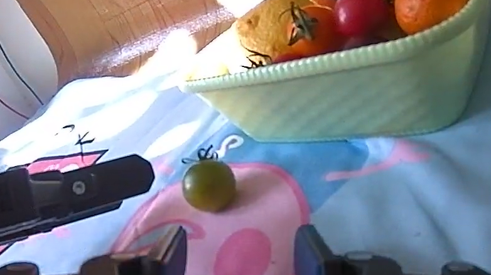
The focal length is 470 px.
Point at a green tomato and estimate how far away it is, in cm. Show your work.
Location: (210, 183)
Edge pixels: (209, 158), (209, 212)
Size in the image = 212 - 158 = 54 px
Real size ≈ 2.7 cm
Distance from the camera = focal length × real size / size in the image = 470 × 2.7 / 54 = 23.5 cm
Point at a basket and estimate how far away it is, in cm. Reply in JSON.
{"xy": [405, 87], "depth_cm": 18.1}
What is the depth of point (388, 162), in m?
0.20
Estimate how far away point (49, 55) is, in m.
0.70
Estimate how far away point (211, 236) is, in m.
0.22
